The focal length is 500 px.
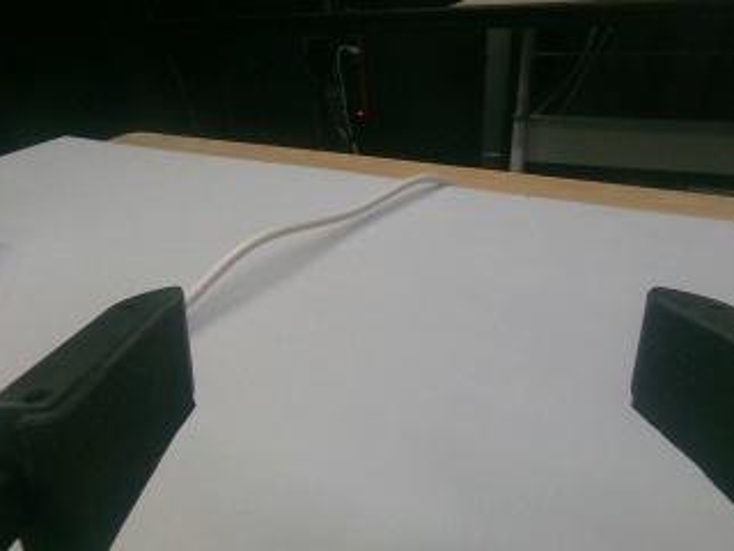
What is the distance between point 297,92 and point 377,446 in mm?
1535

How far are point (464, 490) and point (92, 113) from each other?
1.306 metres

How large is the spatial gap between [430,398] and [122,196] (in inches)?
14.09

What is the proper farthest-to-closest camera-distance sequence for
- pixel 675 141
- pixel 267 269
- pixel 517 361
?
pixel 675 141, pixel 267 269, pixel 517 361

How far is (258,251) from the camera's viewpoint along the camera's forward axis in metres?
0.334

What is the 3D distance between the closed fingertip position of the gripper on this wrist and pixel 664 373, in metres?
0.053

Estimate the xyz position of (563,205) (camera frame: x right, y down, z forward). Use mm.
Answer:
(144, -51, 370)

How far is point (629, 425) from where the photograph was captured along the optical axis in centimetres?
19.4

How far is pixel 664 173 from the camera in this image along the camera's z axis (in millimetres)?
1562

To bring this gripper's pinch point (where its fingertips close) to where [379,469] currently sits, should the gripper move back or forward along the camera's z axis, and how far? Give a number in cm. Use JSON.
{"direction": "forward", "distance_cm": 7.0}

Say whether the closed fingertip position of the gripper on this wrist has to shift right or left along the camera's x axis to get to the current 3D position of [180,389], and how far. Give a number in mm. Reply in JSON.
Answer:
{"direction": "left", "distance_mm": 38}

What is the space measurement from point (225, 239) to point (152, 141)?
1.349 feet

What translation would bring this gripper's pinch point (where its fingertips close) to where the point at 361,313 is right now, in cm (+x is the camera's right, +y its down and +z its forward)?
(-0.9, 1.2, 15.4)

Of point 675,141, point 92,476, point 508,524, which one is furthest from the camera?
point 675,141

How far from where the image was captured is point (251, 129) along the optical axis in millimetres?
1628

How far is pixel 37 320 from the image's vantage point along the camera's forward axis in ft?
0.917

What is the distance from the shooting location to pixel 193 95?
60.52 inches

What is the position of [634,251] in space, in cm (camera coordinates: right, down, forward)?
(16.3, -1.5, 30.7)

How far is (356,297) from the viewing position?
280 millimetres

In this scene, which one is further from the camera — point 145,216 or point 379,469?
point 145,216

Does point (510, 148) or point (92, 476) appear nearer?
point (92, 476)

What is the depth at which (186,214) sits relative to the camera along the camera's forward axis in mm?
394

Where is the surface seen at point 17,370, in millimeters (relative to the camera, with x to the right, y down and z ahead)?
(-175, 48, 242)

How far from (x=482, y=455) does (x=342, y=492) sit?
0.053 m

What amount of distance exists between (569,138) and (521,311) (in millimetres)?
1523

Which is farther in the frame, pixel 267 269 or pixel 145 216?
pixel 145 216

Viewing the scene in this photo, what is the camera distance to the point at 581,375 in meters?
0.219
